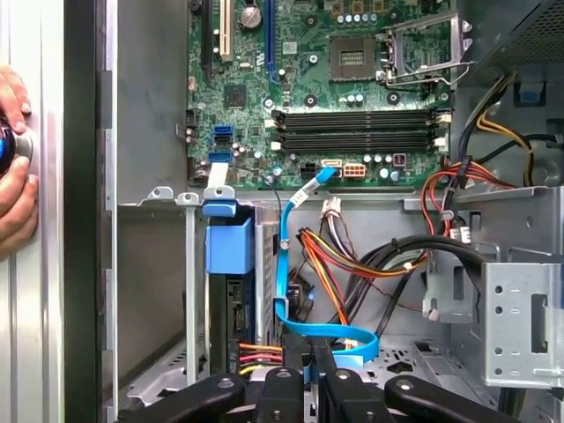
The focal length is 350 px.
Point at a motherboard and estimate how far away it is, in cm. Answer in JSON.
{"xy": [296, 92], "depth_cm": 32.4}
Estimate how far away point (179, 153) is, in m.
0.33
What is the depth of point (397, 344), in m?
0.32
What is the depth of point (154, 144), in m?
0.28
